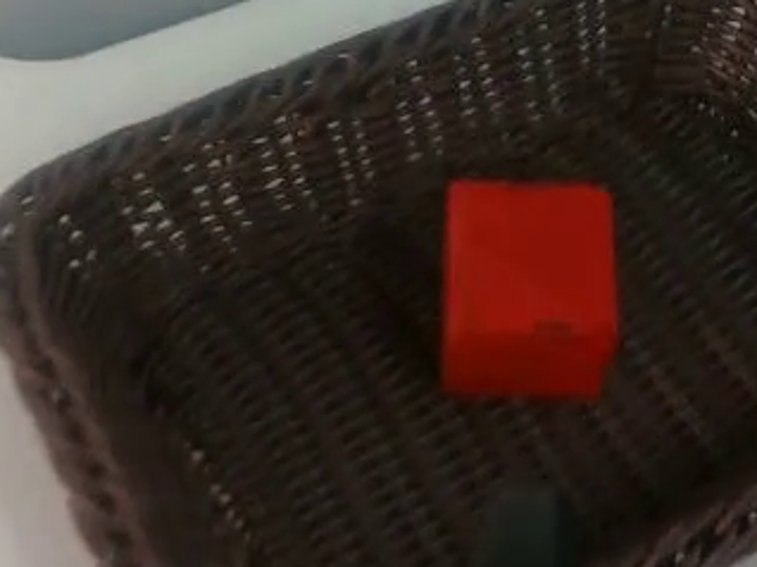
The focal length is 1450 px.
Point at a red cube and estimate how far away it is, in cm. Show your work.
Position in the image: (532, 296)
Edges: (529, 395), (533, 183)
Span in the image = sqrt((533 - 529)**2 + (395 - 183)**2) = 212 px
Real span ~ 6.5 cm
Depth = focal length * real span / span in the image = 1450 * 6.5 / 212 = 44.5 cm
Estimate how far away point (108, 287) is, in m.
0.439
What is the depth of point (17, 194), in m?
0.414
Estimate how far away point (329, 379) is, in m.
0.453
